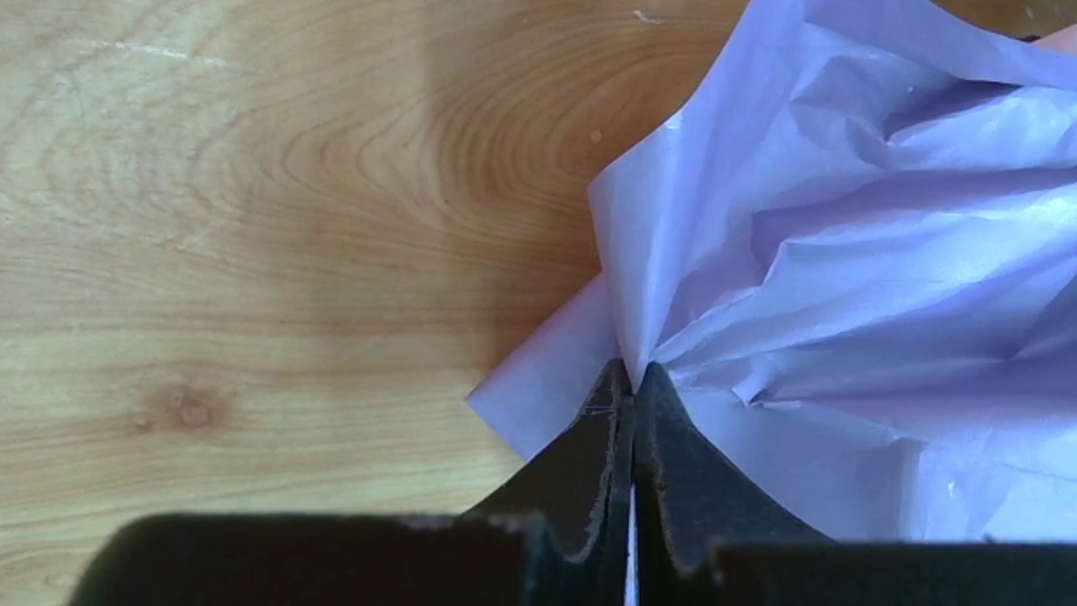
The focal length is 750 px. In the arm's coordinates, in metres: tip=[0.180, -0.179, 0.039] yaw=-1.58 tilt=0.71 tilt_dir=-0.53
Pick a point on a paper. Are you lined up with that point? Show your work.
Paper: at (904, 219)
Going straight down, the gripper lands at: (575, 321)
Offset right in the picture ≈ 0.062 m
Offset up in the picture ≈ 0.029 m
Picture right, in the arm's axes = (cos(yaw), sin(yaw)) = (cos(-1.58), sin(-1.58)) = (-0.009, -1.000)
Picture up, in the arm's axes = (-sin(yaw), cos(yaw)) = (1.000, -0.009)
Move = offset right × picture right + offset up × picture up = 0.062 × (-0.009, -1.000) + 0.029 × (1.000, -0.009) = (0.028, -0.062) m
New position = tip + move = (0.180, -0.179) + (0.028, -0.062) = (0.208, -0.241) m
Length of the move = √(0.028² + (-0.062)²) = 0.068 m
Lined up (within 0.02 m)? 0.068 ≥ 0.02, so no
